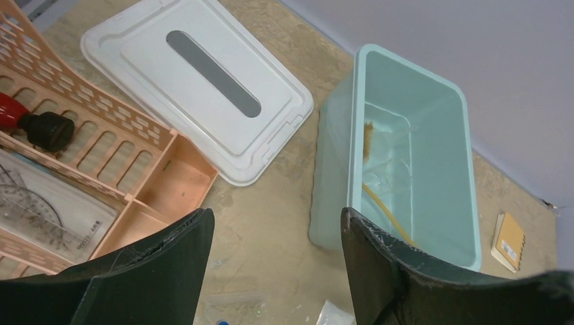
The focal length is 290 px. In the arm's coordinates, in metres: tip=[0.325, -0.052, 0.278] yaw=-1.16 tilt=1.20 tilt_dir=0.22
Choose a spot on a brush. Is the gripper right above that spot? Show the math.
Brush: pixel (397, 225)
Where the gripper would land: (195, 243)
Gap right in the picture ~ 0.332 m
Gap up in the picture ~ 0.039 m
Picture right, in the arm's axes = (cos(yaw), sin(yaw)) = (cos(-1.16), sin(-1.16)) = (0.399, -0.917)
Picture up, in the arm's axes = (-sin(yaw), cos(yaw)) = (0.917, 0.399)
Move = gap right * picture right + gap up * picture up = 0.332 * (0.399, -0.917) + 0.039 * (0.917, 0.399) = (0.168, -0.289) m
New position = tip + move = (0.325, -0.052) + (0.168, -0.289) = (0.493, -0.341) m
Length of the move = sqrt(0.168**2 + (-0.289)**2) = 0.334 m
Lined up (within 0.02 m)? 0.334 >= 0.02, so no
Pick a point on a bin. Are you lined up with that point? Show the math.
Bin: pixel (391, 96)
Where the gripper would land: (195, 243)
Gap right in the picture ~ 0.280 m
Gap up in the picture ~ 0.242 m
Picture right, in the arm's axes = (cos(yaw), sin(yaw)) = (cos(-1.16), sin(-1.16)) = (0.399, -0.917)
Picture up, in the arm's axes = (-sin(yaw), cos(yaw)) = (0.917, 0.399)
Move = gap right * picture right + gap up * picture up = 0.280 * (0.399, -0.917) + 0.242 * (0.917, 0.399) = (0.334, -0.160) m
New position = tip + move = (0.325, -0.052) + (0.334, -0.160) = (0.659, -0.212) m
Length of the move = sqrt(0.334**2 + (-0.160)**2) = 0.370 m
Lined up (within 0.02 m)? 0.370 >= 0.02, so no
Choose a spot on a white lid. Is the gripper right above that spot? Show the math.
White lid: pixel (172, 49)
Where the gripper would land: (195, 243)
Gap right in the picture ~ -0.064 m
Gap up in the picture ~ 0.262 m
Picture right, in the arm's axes = (cos(yaw), sin(yaw)) = (cos(-1.16), sin(-1.16)) = (0.399, -0.917)
Picture up, in the arm's axes = (-sin(yaw), cos(yaw)) = (0.917, 0.399)
Move = gap right * picture right + gap up * picture up = -0.064 * (0.399, -0.917) + 0.262 * (0.917, 0.399) = (0.215, 0.163) m
New position = tip + move = (0.325, -0.052) + (0.215, 0.163) = (0.540, 0.111) m
Length of the move = sqrt(0.215**2 + 0.163**2) = 0.270 m
Lined up (within 0.02 m)? 0.270 >= 0.02, so no
